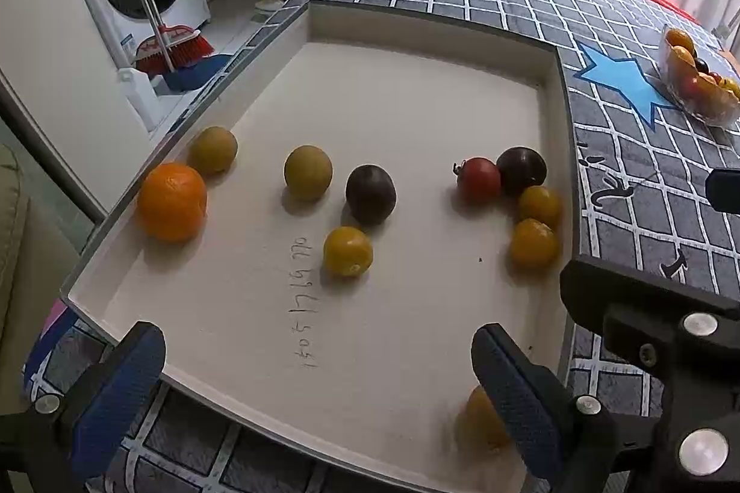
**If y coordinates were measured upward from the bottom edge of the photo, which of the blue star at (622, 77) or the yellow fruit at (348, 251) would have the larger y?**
the blue star

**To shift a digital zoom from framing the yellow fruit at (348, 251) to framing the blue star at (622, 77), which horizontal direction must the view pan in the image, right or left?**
right

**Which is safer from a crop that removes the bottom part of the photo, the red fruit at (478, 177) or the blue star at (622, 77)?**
the blue star

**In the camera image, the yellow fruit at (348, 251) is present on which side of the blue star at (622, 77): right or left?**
left

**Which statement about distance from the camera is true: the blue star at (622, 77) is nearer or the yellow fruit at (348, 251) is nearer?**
the yellow fruit is nearer

